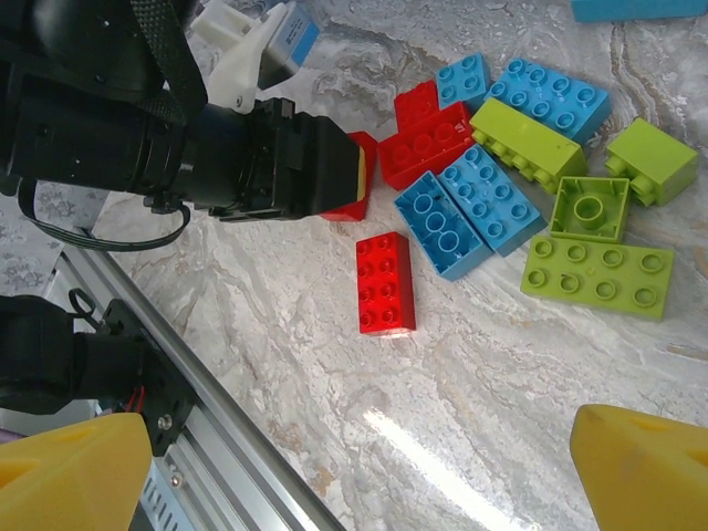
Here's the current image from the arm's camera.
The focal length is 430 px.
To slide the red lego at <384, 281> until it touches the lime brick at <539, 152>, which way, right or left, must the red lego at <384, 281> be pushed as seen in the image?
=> Right.
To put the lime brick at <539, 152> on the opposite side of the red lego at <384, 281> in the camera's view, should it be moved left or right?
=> Left.
